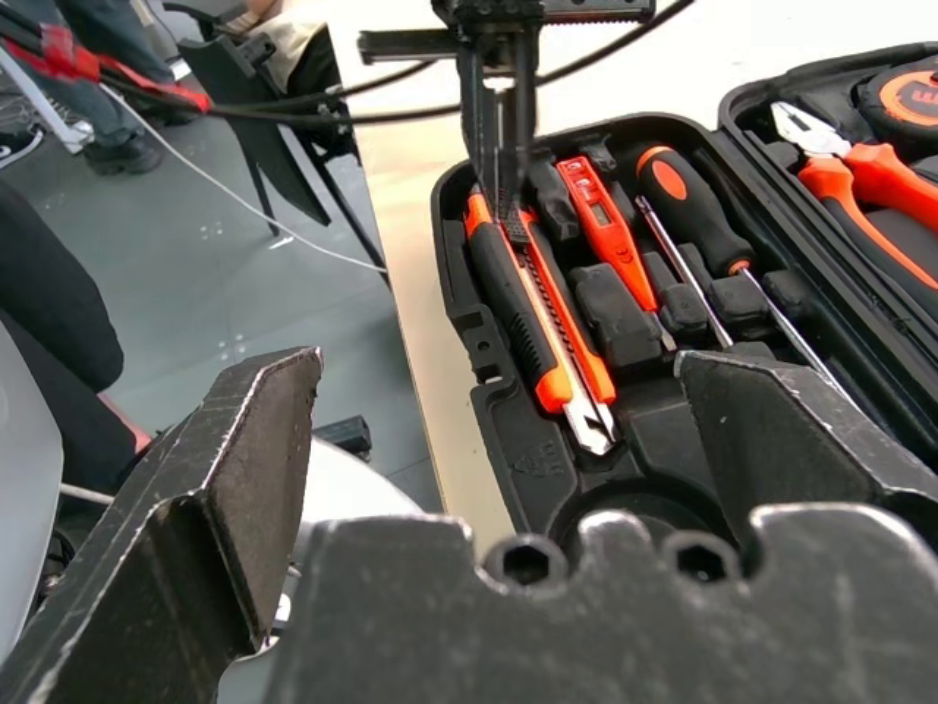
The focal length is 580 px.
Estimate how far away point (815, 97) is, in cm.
29.0
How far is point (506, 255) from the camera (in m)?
0.248
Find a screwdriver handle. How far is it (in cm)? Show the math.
Position in the image: (679, 194)
Edges: (667, 229), (715, 195)
Apparent size = √((715 − 667)² + (229 − 195)²) = 59 px
Physical size ≈ 2.5 cm
Depth = focal length × physical size ÷ apparent size = 580 × 2.5 ÷ 59 = 24.6 cm
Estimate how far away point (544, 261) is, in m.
0.254
